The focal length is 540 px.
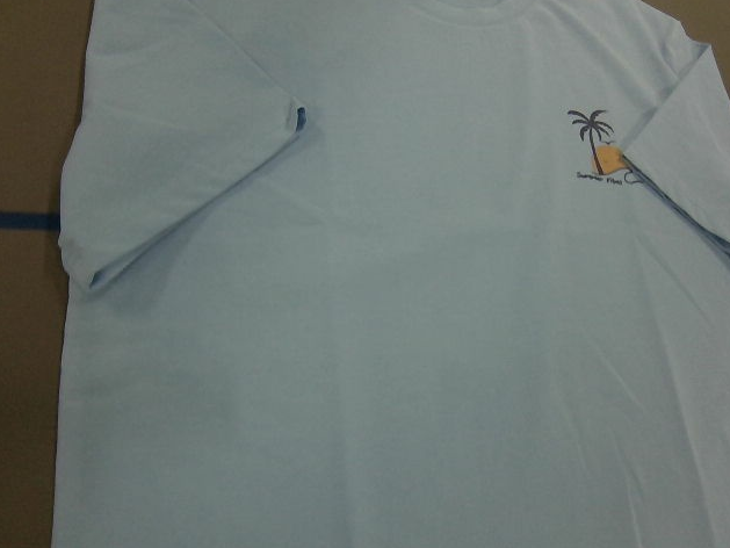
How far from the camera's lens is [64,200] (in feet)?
0.97

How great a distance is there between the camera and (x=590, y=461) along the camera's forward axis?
12.76 inches

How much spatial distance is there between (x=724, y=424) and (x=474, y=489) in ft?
0.63

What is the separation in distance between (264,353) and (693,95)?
44.4cm

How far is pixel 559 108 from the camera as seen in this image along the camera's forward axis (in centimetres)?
42.8

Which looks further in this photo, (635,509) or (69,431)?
(635,509)

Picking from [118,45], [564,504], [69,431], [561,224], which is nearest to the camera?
[69,431]

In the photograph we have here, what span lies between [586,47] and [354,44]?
0.21m

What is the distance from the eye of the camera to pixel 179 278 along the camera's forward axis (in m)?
0.30

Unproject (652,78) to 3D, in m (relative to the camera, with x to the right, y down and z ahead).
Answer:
(0.253, -0.172, 0.474)

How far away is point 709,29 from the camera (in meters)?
0.53

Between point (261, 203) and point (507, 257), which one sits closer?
point (261, 203)

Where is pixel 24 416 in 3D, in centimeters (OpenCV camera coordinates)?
(-16.2, 6.8, 25.6)

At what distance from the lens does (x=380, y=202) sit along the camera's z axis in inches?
13.76

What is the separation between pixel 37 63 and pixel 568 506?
408mm

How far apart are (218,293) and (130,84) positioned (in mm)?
146

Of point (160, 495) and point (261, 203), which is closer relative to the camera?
point (160, 495)

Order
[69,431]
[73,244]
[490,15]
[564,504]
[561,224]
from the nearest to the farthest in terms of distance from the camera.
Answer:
[69,431] → [73,244] → [564,504] → [561,224] → [490,15]

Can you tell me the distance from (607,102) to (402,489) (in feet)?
1.15

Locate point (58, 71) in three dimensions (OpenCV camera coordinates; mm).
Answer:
(-185, -122, 324)

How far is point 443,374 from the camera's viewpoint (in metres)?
0.32

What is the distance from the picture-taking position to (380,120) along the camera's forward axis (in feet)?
1.23

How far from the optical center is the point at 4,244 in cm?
28.1
